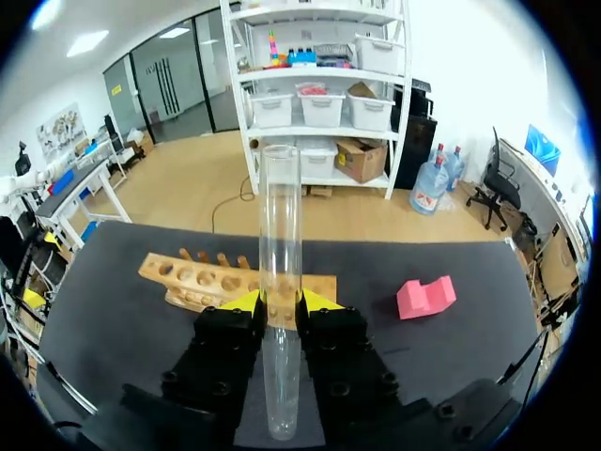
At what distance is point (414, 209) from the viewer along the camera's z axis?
56.35 inches

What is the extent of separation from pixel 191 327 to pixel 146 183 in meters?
2.692

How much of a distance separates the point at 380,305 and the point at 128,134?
16.264 feet

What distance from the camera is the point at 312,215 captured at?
148.4 centimetres

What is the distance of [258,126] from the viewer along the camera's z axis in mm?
1277

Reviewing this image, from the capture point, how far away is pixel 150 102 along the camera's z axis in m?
2.669

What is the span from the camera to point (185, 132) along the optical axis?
3149 millimetres

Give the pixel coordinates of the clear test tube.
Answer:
(281, 235)

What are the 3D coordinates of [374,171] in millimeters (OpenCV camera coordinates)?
(676, -370, 1420)

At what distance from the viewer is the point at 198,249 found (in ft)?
1.085

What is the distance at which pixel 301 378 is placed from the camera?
0.178 metres

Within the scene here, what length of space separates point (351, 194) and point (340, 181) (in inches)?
7.95

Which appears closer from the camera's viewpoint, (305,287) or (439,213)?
(305,287)

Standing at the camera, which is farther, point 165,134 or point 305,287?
point 165,134

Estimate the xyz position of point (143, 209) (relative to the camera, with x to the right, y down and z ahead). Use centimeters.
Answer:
(-158.1, -9.7, 175.7)

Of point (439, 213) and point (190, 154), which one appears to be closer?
point (439, 213)

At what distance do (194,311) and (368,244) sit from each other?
0.296 m

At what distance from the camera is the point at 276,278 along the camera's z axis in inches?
3.77
